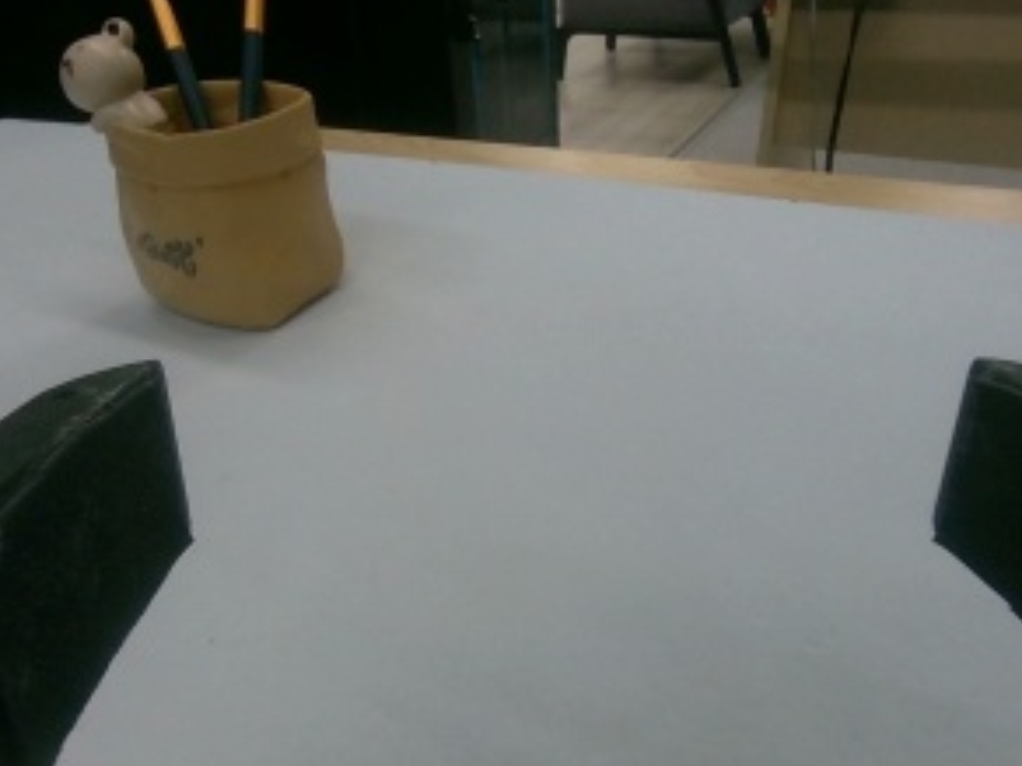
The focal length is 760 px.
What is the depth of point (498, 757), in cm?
15.0
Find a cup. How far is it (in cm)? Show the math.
Location: (232, 236)
Opposite edges: (125, 226), (327, 185)
Size in pixels = √((327 − 125)² + (226 − 185)²) = 206 px
Real size ≈ 7.7 cm
Depth = focal length × real size / size in pixels = 760 × 7.7 / 206 = 28.4 cm
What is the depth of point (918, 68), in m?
1.31
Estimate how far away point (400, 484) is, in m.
0.22
